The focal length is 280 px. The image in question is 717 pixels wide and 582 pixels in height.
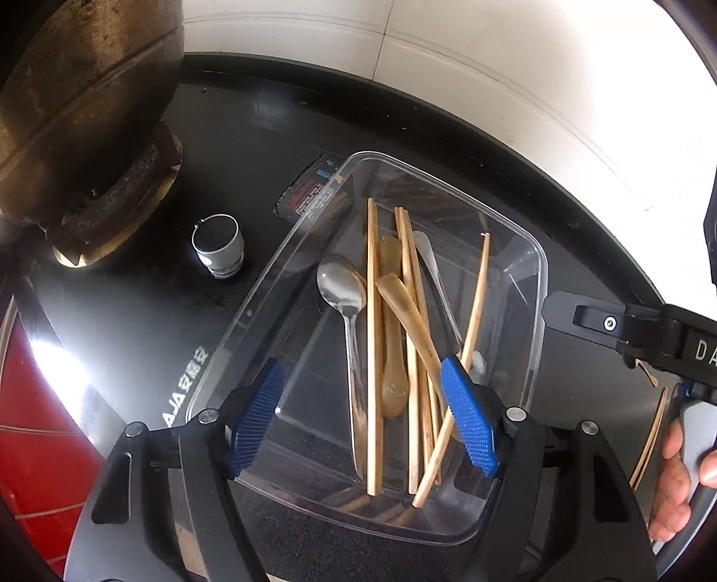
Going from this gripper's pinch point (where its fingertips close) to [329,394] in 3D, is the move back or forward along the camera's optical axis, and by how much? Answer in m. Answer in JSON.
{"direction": "forward", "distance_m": 0.062}

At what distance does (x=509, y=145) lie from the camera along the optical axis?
29.5cm

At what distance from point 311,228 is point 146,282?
0.159m

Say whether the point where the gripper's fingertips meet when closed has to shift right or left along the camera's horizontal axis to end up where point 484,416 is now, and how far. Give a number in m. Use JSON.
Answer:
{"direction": "right", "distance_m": 0.041}

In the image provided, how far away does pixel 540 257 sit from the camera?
0.217 m

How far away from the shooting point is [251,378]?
18.4cm

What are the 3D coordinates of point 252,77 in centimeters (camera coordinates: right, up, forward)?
(-17.9, 37.4, 33.0)

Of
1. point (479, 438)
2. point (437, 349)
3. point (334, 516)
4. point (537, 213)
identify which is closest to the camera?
point (479, 438)

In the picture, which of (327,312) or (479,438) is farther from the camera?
(327,312)

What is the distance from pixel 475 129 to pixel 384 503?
427 millimetres

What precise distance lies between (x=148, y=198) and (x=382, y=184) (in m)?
0.243

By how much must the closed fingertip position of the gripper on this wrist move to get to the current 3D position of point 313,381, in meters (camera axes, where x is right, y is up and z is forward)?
(-0.033, -0.026, 0.063)

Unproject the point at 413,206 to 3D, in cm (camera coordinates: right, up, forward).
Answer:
(5.3, 8.8, 25.2)

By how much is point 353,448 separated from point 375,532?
0.077 meters

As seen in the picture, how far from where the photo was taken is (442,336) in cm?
22.5

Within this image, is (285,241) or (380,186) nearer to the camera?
(285,241)

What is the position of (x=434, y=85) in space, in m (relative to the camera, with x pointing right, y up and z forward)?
(0.099, 0.279, 0.275)

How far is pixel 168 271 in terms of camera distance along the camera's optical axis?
20.1 cm

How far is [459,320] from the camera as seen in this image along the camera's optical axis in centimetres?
23.3

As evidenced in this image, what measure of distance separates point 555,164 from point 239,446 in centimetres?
43.7

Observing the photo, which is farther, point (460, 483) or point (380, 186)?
point (380, 186)

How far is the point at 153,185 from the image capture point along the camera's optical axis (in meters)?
0.213

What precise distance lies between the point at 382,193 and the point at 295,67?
284 mm

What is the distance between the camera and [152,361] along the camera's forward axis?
173 millimetres

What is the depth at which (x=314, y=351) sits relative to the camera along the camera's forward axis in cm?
20.1

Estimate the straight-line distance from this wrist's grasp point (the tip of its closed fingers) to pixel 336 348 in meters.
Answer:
0.076

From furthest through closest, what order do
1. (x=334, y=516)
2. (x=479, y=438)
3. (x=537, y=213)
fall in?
(x=537, y=213) > (x=334, y=516) > (x=479, y=438)
